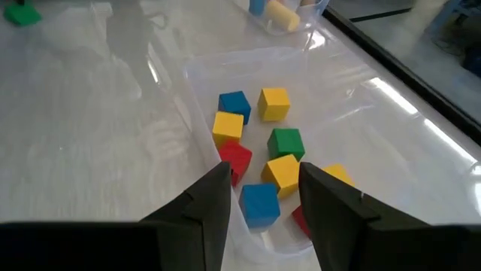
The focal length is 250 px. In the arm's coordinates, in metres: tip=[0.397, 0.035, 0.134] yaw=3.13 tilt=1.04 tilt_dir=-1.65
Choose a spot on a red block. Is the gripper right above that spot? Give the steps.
Red block: pixel (236, 154)
Spot straight below the gripper: (235, 253)
Error right in the image ≈ -0.004 m
Error up in the image ≈ 0.081 m
Image right, in the arm's axes = (cos(yaw), sin(yaw)) = (cos(3.13), sin(3.13)) = (-1.000, 0.012)
Image up, in the arm's axes = (-sin(yaw), cos(yaw)) = (-0.012, -1.000)
Move = error right × image right + error up × image up = -0.004 × (-1.000, 0.012) + 0.081 × (-0.012, -1.000) = (0.003, -0.081) m
Target = tip + move = (0.397, 0.035) + (0.003, -0.081) = (0.400, -0.046) m
Distance to move = √(0.003² + (-0.081)²) = 0.081 m
Lined up (within 0.02 m)? 0.081 ≥ 0.02, so no
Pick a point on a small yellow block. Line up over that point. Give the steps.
Small yellow block: pixel (279, 173)
Spot straight below the gripper: (235, 253)
Error right in the image ≈ 0.038 m
Error up in the image ≈ 0.063 m
Image right, in the arm's axes = (cos(yaw), sin(yaw)) = (cos(3.13), sin(3.13)) = (-1.000, 0.012)
Image up, in the arm's axes = (-sin(yaw), cos(yaw)) = (-0.012, -1.000)
Move = error right × image right + error up × image up = 0.038 × (-1.000, 0.012) + 0.063 × (-0.012, -1.000) = (-0.039, -0.063) m
Target = tip + move = (0.397, 0.035) + (-0.039, -0.063) = (0.358, -0.028) m
Distance to move = √((-0.039)² + (-0.063)²) = 0.074 m
Lined up before moving (within 0.02 m)? 0.074 ≥ 0.02, so no
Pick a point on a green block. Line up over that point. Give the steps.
Green block: pixel (284, 143)
Spot straight below the gripper: (235, 253)
Error right in the image ≈ 0.046 m
Error up in the image ≈ 0.100 m
Image right, in the arm's axes = (cos(yaw), sin(yaw)) = (cos(3.13), sin(3.13)) = (-1.000, 0.012)
Image up, in the arm's axes = (-sin(yaw), cos(yaw)) = (-0.012, -1.000)
Move = error right × image right + error up × image up = 0.046 × (-1.000, 0.012) + 0.100 × (-0.012, -1.000) = (-0.047, -0.099) m
Target = tip + move = (0.397, 0.035) + (-0.047, -0.099) = (0.350, -0.064) m
Distance to move = √((-0.047)² + (-0.099)²) = 0.110 m
Lined up before moving (within 0.02 m)? 0.110 ≥ 0.02, so no
